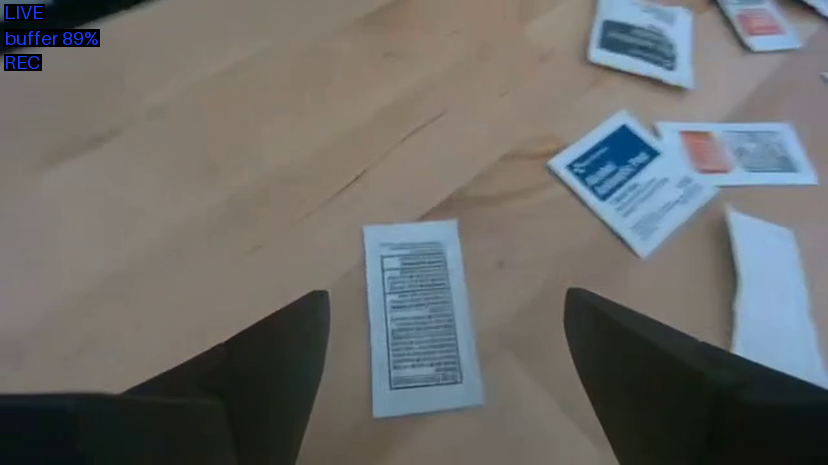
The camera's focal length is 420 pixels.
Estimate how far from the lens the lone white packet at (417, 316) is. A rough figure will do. 132 mm.
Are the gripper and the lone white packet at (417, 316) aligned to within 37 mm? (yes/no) Yes.
